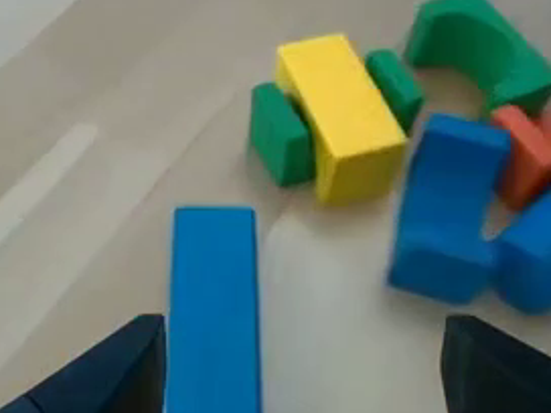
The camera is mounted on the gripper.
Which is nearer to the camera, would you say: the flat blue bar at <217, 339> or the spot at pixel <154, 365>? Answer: the spot at pixel <154, 365>
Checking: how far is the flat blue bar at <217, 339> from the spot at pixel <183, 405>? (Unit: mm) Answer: approx. 24 mm
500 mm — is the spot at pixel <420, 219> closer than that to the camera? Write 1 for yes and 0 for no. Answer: 1
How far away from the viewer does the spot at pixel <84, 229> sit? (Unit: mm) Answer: approx. 240 mm
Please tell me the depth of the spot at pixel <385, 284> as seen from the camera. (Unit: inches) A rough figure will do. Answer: approx. 10 in
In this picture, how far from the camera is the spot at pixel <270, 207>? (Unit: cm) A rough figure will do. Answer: approx. 25 cm
